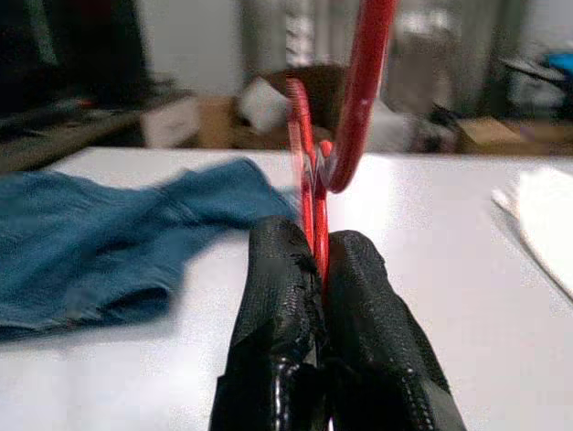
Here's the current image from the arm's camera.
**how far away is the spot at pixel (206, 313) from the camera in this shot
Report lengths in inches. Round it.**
12

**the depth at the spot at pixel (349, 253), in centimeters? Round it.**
8

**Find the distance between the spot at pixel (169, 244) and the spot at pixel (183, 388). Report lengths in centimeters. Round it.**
15

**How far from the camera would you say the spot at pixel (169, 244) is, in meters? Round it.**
0.36

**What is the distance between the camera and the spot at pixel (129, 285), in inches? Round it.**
12

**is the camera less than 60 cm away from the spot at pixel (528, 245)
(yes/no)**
yes

